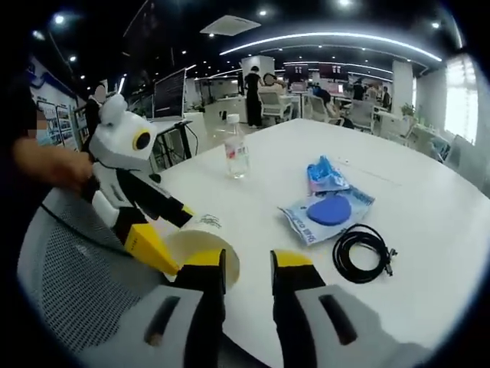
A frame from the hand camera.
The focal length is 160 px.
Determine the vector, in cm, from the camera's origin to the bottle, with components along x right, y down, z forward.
(-3.1, -8.4, 40.5)
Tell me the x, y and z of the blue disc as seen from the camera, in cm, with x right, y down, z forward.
(17.1, 6.3, 29.7)
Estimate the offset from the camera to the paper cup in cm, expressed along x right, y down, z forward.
(-3.2, 3.8, 11.2)
